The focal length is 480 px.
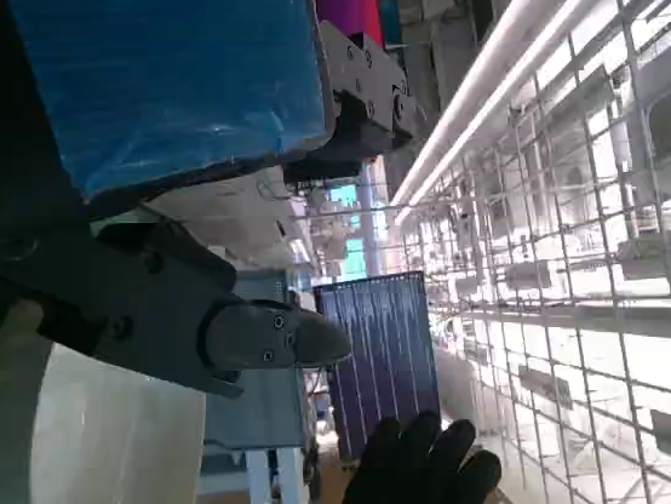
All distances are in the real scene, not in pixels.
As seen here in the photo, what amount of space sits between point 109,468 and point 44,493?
0.086m

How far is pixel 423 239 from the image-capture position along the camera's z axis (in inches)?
214.97

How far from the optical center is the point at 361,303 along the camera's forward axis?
152.5cm

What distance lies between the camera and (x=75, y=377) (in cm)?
32.4

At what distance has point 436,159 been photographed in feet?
16.183

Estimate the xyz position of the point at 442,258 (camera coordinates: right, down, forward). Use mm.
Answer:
(1245, 77, 5513)

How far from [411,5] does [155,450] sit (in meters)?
4.920

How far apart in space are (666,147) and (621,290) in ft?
3.291

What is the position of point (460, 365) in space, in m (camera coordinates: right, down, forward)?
(1.495, 1.351, 5.632)

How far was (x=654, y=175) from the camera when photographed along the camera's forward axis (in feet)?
8.957

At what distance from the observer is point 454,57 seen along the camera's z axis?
4.554 metres

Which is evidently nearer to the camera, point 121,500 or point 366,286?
point 121,500

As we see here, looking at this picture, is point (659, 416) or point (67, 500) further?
point (659, 416)

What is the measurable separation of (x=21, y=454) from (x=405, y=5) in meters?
5.032

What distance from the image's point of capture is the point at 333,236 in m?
5.131

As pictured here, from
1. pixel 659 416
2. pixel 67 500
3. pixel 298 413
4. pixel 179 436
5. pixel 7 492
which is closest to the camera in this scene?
pixel 7 492

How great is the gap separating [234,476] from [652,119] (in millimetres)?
2904

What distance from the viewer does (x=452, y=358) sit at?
5.642m

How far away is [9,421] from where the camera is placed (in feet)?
0.684

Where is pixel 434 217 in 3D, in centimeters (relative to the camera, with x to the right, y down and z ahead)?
(113.2, -39.6, 545.0)

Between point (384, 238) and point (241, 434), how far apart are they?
14.211 feet

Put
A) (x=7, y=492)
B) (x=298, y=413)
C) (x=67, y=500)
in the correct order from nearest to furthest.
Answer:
(x=7, y=492)
(x=67, y=500)
(x=298, y=413)
